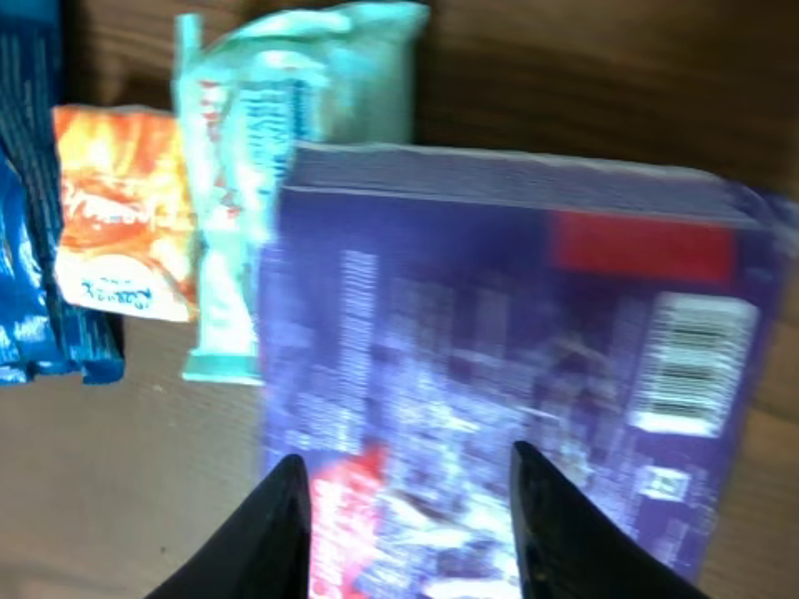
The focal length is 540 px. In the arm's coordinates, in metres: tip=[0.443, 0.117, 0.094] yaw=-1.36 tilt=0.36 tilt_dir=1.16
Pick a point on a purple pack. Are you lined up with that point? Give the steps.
Purple pack: pixel (520, 297)
Where the gripper would land: (434, 421)
Error right in the picture: about 0.018 m
Error up in the picture: about 0.030 m
Picture right, in the arm's axes = (cos(yaw), sin(yaw)) = (cos(-1.36), sin(-1.36)) = (0.209, -0.978)
Picture up, in the arm's axes = (-sin(yaw), cos(yaw)) = (0.978, 0.209)
Move = error right * picture right + error up * picture up = 0.018 * (0.209, -0.978) + 0.030 * (0.978, 0.209) = (0.033, -0.011) m
New position = tip + move = (0.443, 0.117) + (0.033, -0.011) = (0.476, 0.106) m
Length of the move = sqrt(0.033^2 + (-0.011)^2) = 0.035 m
Lined up (within 0.02 m)? 0.035 >= 0.02, so no
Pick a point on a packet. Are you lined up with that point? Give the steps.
Packet: pixel (302, 77)
Where the gripper would land: (434, 421)
Error right in the picture: about -0.046 m
Error up in the picture: about 0.081 m
Picture right, in the arm's axes = (cos(yaw), sin(yaw)) = (cos(-1.36), sin(-1.36)) = (0.209, -0.978)
Picture up, in the arm's axes = (-sin(yaw), cos(yaw)) = (0.978, 0.209)
Move = error right * picture right + error up * picture up = -0.046 * (0.209, -0.978) + 0.081 * (0.978, 0.209) = (0.070, 0.062) m
New position = tip + move = (0.443, 0.117) + (0.070, 0.062) = (0.513, 0.179) m
Length of the move = sqrt(0.070^2 + 0.062^2) = 0.094 m
Lined up (within 0.02 m)? 0.094 >= 0.02, so no
